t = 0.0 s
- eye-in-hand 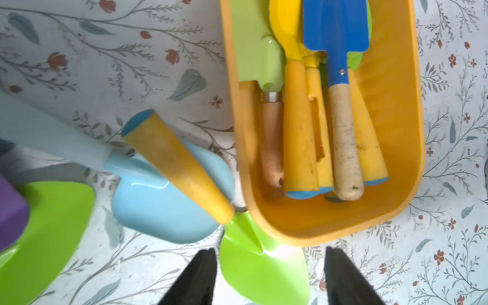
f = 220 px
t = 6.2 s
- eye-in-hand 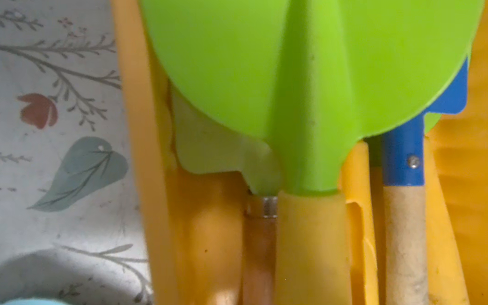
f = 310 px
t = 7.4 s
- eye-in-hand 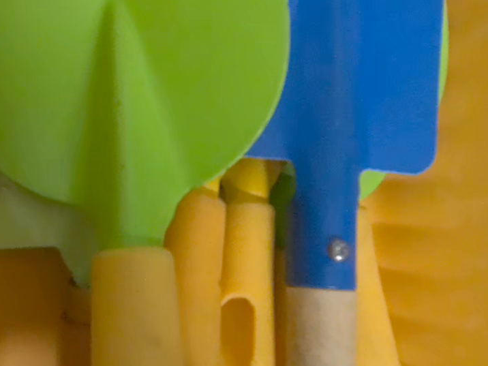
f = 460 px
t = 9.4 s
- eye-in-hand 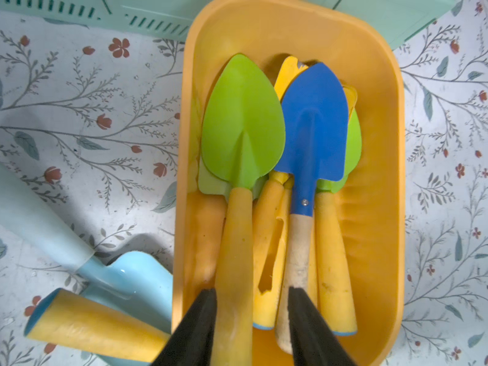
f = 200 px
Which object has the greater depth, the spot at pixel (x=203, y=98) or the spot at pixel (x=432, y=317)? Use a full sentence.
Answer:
Comparing how far the spot at pixel (x=203, y=98) and the spot at pixel (x=432, y=317) are from the camera, the farther is the spot at pixel (x=432, y=317).
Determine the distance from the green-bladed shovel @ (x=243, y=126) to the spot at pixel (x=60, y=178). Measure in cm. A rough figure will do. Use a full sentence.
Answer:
The green-bladed shovel @ (x=243, y=126) and the spot at pixel (x=60, y=178) sit about 15 centimetres from each other.
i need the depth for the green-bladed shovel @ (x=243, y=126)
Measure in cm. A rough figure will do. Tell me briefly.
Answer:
The depth of the green-bladed shovel @ (x=243, y=126) is 16 centimetres.
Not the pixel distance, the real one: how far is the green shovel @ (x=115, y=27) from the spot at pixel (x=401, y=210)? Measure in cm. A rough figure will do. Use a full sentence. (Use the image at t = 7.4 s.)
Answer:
Measured point to point, the green shovel @ (x=115, y=27) and the spot at pixel (x=401, y=210) are 12 centimetres apart.
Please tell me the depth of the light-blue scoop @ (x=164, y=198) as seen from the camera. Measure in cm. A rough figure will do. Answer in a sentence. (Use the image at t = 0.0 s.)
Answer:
The camera's distance to the light-blue scoop @ (x=164, y=198) comes out to 19 centimetres.
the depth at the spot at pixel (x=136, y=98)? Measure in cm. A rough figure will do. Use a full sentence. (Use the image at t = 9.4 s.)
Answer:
The spot at pixel (x=136, y=98) lies at roughly 18 centimetres from the camera.
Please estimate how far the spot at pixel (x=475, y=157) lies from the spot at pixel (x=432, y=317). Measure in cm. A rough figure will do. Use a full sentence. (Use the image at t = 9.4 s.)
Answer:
In the real scene, the spot at pixel (x=475, y=157) and the spot at pixel (x=432, y=317) are separated by 20 centimetres, point to point.
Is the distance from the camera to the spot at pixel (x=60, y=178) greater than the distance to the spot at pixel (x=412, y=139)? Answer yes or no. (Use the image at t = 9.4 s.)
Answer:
No.
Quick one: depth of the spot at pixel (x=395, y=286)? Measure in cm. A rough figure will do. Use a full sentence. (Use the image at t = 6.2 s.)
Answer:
The spot at pixel (x=395, y=286) is at a depth of 12 centimetres.
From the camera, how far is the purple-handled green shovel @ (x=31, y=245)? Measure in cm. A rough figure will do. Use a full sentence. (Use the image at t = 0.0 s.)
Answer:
The camera is separated from the purple-handled green shovel @ (x=31, y=245) by 17 centimetres.
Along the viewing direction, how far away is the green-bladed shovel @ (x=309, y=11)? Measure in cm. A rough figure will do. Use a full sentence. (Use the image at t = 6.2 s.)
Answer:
Relative to the camera, the green-bladed shovel @ (x=309, y=11) sits at a depth of 7 centimetres.
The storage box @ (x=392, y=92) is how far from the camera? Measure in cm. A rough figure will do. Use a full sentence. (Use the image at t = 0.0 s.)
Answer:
The camera sees the storage box @ (x=392, y=92) at a depth of 19 centimetres.
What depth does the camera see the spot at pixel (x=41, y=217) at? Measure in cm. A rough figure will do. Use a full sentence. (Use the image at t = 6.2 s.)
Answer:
Seen from the camera, the spot at pixel (x=41, y=217) lies at a depth of 13 centimetres.
